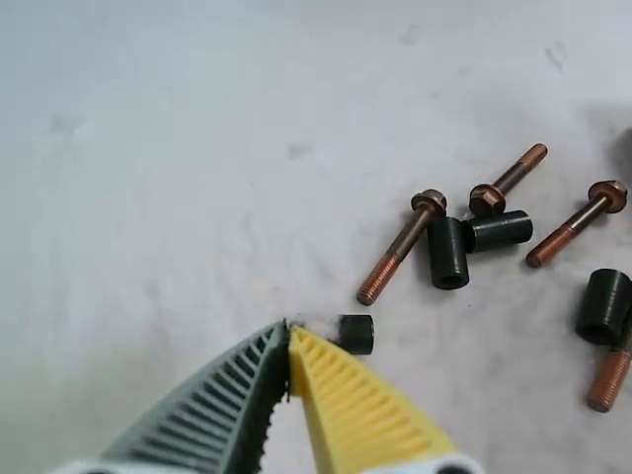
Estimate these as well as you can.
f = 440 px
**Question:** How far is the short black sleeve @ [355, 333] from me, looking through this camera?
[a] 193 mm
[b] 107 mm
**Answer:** a

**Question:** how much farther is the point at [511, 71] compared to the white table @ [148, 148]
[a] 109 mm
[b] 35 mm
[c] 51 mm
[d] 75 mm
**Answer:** c

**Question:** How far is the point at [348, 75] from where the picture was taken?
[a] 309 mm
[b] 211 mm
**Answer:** a

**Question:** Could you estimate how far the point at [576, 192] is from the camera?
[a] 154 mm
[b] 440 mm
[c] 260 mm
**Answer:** c

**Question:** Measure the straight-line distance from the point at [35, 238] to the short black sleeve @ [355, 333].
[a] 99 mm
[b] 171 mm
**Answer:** b

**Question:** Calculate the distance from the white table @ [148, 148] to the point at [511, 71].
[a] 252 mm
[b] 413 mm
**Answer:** a

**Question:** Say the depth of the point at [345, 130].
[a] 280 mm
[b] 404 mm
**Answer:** a

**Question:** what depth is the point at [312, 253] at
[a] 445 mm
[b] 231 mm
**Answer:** b

